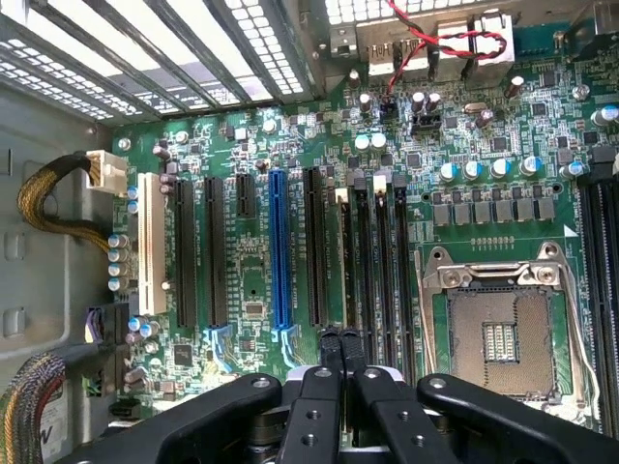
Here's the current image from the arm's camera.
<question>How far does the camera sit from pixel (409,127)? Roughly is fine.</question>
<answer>About 21 cm.</answer>
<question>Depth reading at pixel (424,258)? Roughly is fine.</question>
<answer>It's roughly 21 cm from the lens.</answer>
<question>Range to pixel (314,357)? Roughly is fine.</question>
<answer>The camera is 22 cm from pixel (314,357).</answer>
